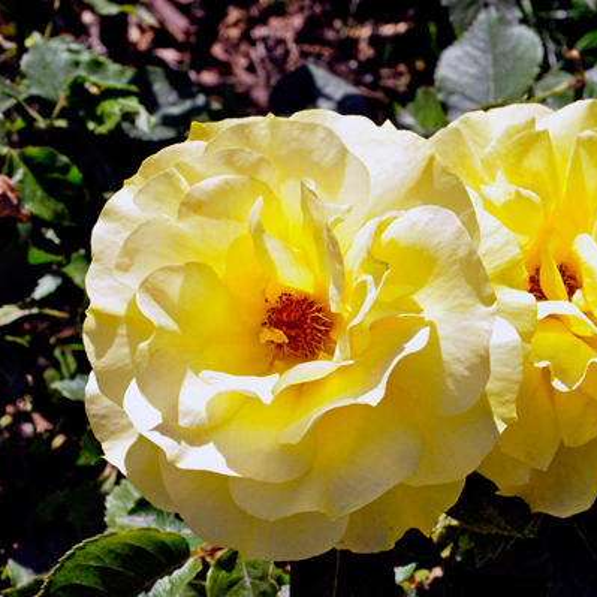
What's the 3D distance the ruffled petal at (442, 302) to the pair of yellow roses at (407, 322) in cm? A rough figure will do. ~1 cm.
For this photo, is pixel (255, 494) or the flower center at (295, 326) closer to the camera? Pixel (255, 494).
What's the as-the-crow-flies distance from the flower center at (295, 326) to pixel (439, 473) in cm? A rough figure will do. ~6 cm.
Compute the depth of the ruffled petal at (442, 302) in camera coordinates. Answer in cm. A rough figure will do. ~21 cm.
